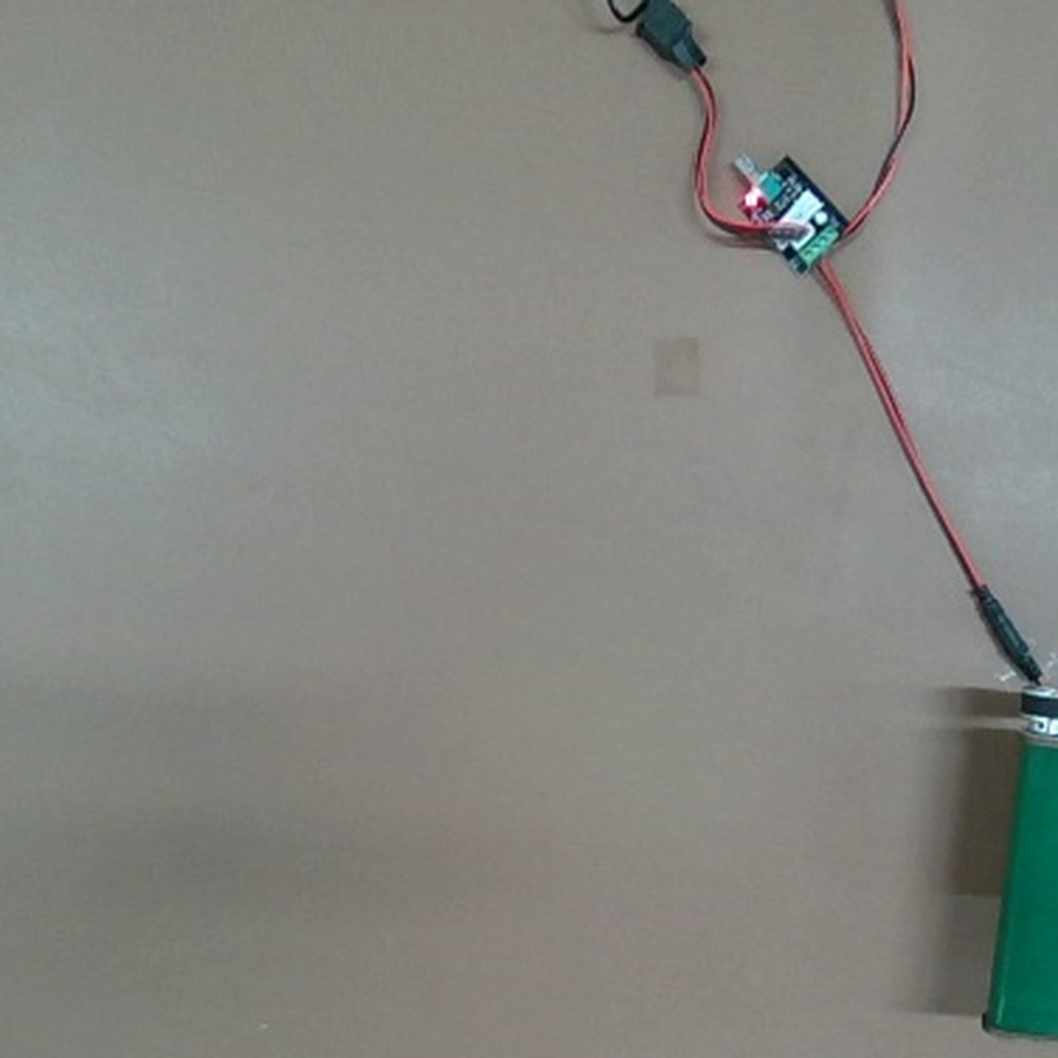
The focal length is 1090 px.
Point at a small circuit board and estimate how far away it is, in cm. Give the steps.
Pixel: (783, 195)
Endpoints: (745, 159), (827, 252)
Apparent span = √((827 - 745)² + (252 - 159)²) = 124 px
Actual span ≈ 6.4 cm
Distance = focal length · actual span / apparent span = 1090 · 6.4 / 124 = 56.3 cm
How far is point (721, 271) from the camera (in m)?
0.566
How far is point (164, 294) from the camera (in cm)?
56.9
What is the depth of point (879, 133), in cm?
55.5
